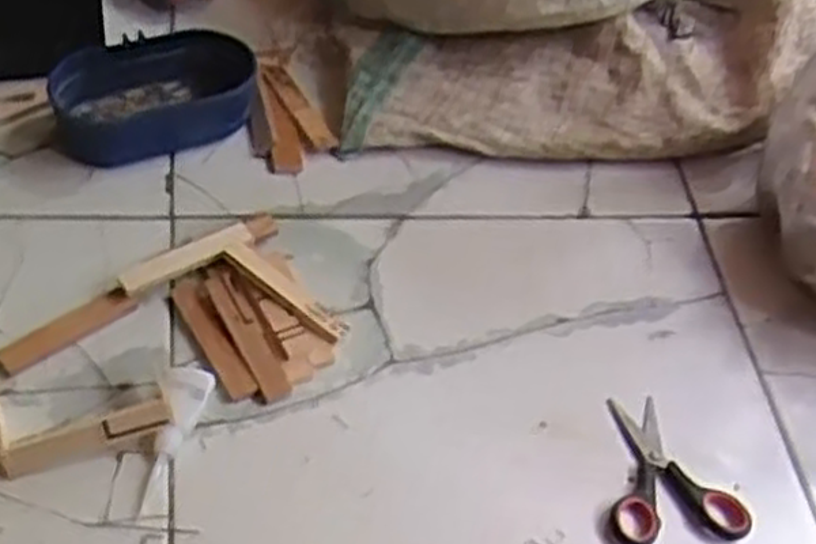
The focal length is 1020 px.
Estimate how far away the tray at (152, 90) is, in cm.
76.9
